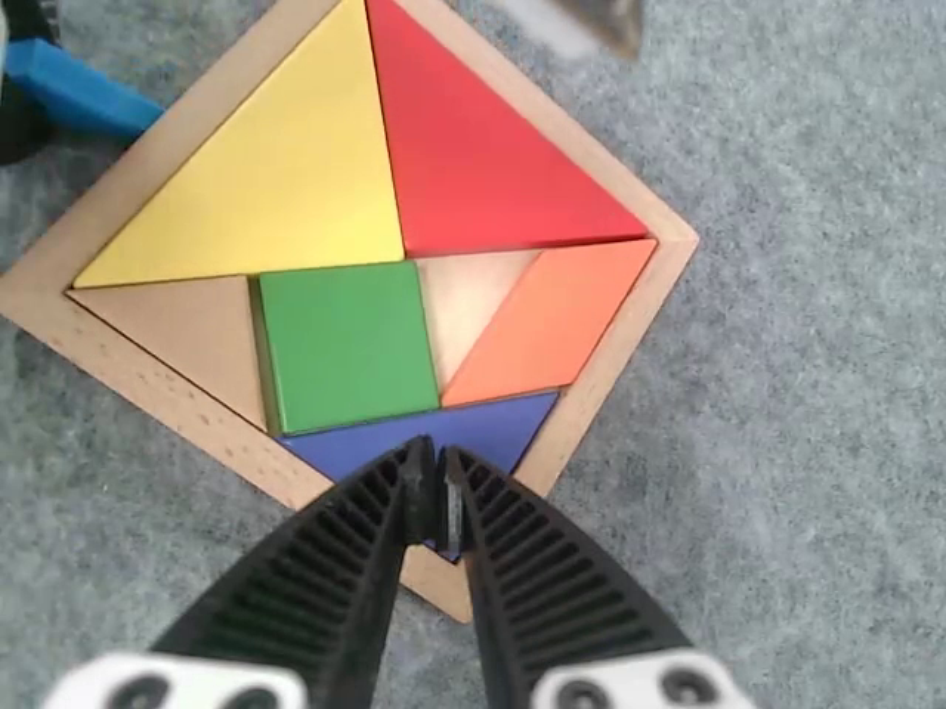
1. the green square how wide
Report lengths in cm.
Maybe 3.6 centimeters.
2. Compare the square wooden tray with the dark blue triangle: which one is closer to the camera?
The square wooden tray is closer.
